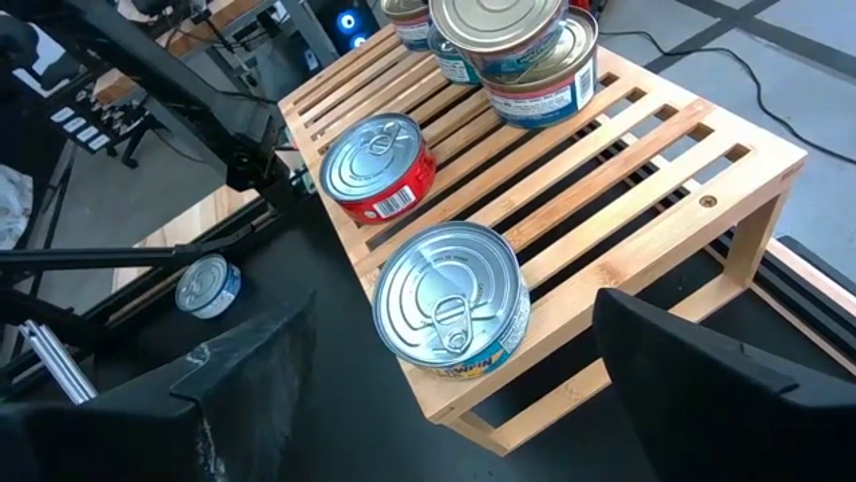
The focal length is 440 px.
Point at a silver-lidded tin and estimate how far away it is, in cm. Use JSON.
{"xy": [209, 283], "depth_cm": 58.8}
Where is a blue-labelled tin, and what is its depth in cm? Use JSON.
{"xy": [539, 95], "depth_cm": 28.9}
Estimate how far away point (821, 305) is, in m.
0.33
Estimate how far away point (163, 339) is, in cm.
61.6
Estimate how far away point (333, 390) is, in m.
0.47
